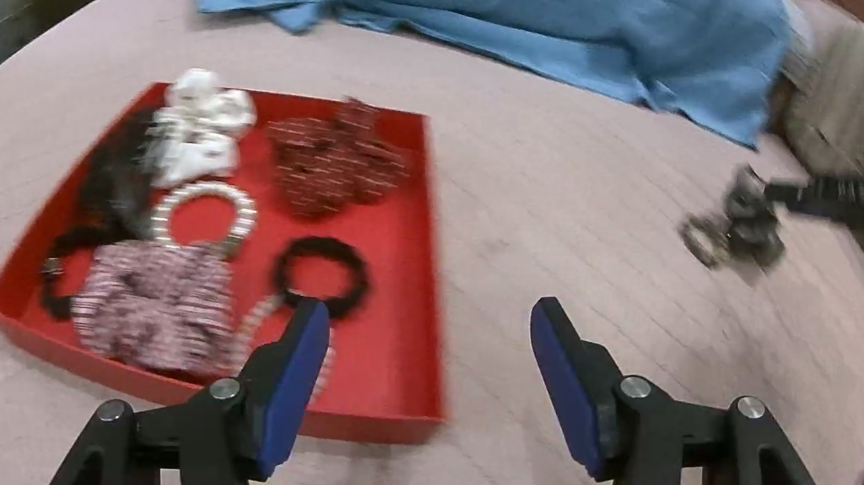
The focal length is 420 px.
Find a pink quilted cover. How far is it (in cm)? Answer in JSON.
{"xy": [570, 184], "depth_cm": 35.2}
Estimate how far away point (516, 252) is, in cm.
27.6
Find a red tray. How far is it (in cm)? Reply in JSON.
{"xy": [414, 285], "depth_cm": 23.4}
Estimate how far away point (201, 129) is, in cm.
26.0
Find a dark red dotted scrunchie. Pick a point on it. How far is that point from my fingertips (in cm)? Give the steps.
Where the fingertips would meet: pixel (431, 305), depth ≈ 13.1 cm
Dark red dotted scrunchie: pixel (334, 169), depth ≈ 25.2 cm
Forward = object depth − fingertip depth = 25.2 − 13.1 = 12.1 cm
Right of the fingertips ≈ -6.0 cm
Down from the fingertips ≈ -5.2 cm
Distance = √(forward² + right² + down²) = √(12.1² + (-6.0)² + (-5.2)²) = 14.5 cm
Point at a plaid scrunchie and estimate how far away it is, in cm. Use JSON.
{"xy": [158, 305], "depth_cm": 15.4}
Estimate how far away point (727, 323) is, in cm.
25.9
